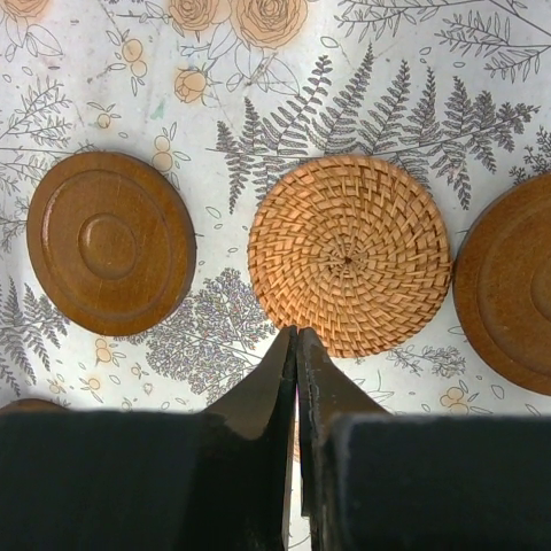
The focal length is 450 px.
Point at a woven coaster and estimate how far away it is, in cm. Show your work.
Location: (350, 263)
Opposite edges: (260, 206), (440, 302)
Span in pixels = √((440 - 260)² + (302 - 206)²) = 204 px
Actual span ≈ 10.6 cm
Depth = focal length × actual span / span in pixels = 450 × 10.6 / 204 = 23.4 cm
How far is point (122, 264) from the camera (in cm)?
26.6
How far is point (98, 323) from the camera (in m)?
0.276
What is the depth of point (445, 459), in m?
0.032
